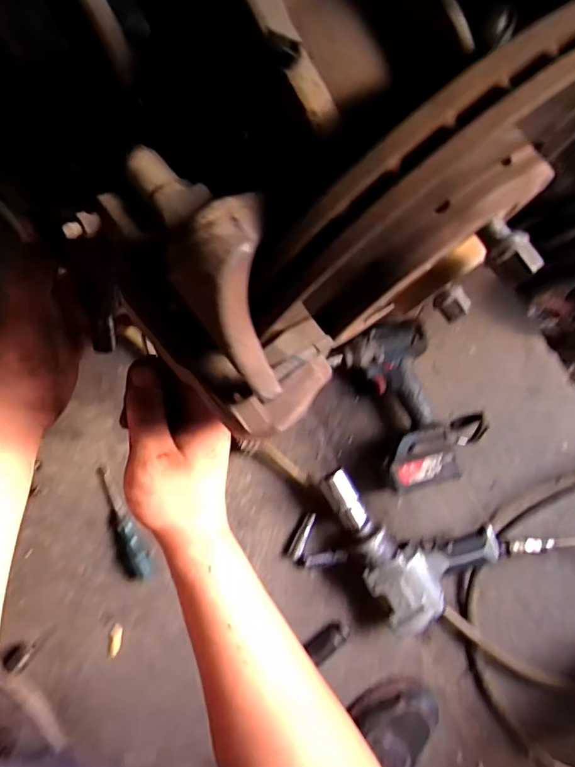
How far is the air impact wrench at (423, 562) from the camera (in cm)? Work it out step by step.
Edge pixels: (324, 483), (444, 607)
Real span parallel to the image plane: about 24.5 cm
Span in pixels = sqrt((444 - 324)^2 + (607 - 483)^2) = 173 px
Focal length: about 480 px
Depth = focal length * real span / span in pixels = 480 * 24.5 / 173 = 68.0 cm
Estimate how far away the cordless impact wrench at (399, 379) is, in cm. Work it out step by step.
Edge pixels: (376, 325), (452, 480)
Real span parallel to the image plane: about 24.8 cm
Span in pixels = sqrt((452 - 376)^2 + (480 - 325)^2) = 173 px
Depth = focal length * real span / span in pixels = 480 * 24.8 / 173 = 68.8 cm
